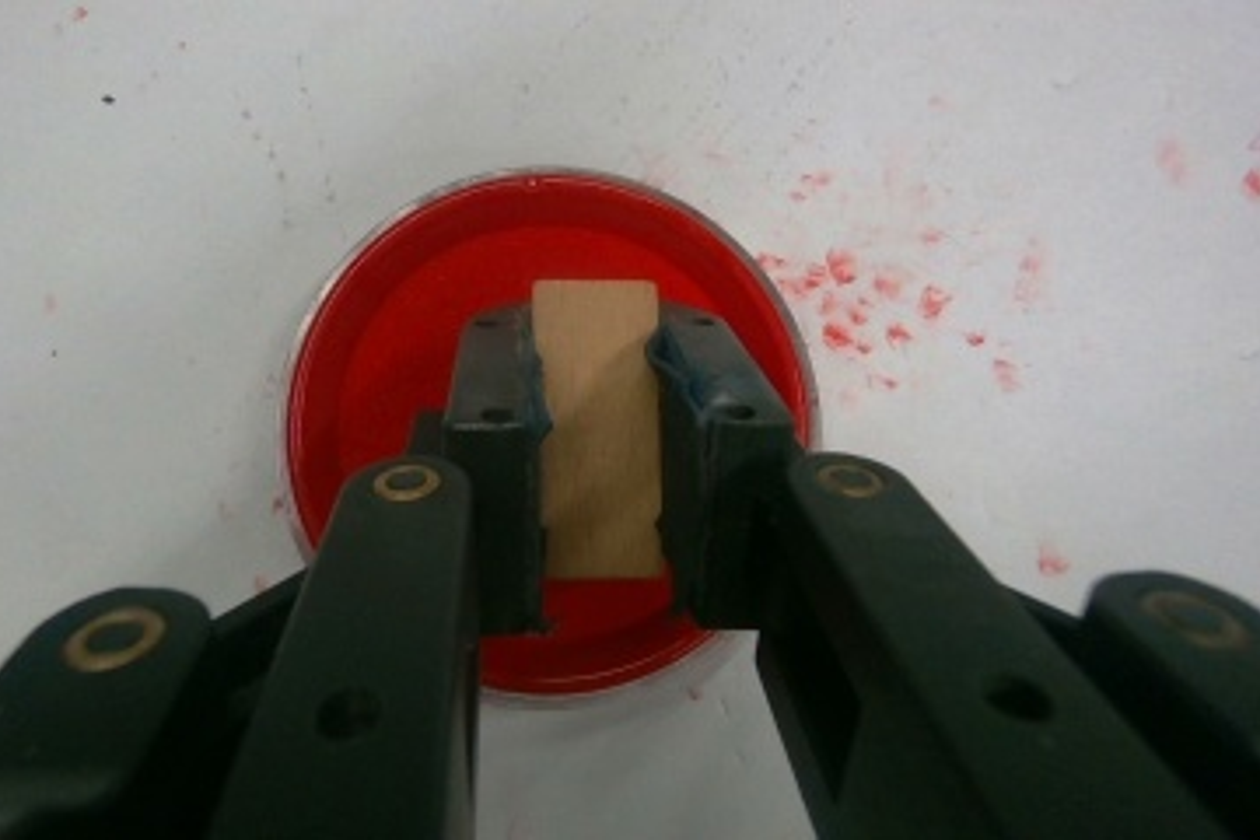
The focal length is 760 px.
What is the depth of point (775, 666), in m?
0.08
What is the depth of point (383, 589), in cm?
6.3
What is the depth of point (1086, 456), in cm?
12.5
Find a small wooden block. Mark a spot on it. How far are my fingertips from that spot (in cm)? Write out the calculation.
Where the fingertips would meet: at (583, 387), depth ~ 10.8 cm
Small wooden block: at (593, 313), depth ~ 10.0 cm
Forward = object depth - fingertip depth = 10.0 - 10.8 = -0.8 cm
Right of the fingertips ~ 0.1 cm
Down from the fingertips ~ -1.0 cm
Straight-line distance = sqrt(forward**2 + right**2 + down**2) = sqrt((-0.8)**2 + 0.1**2 + (-1.0)**2) = 1.3 cm
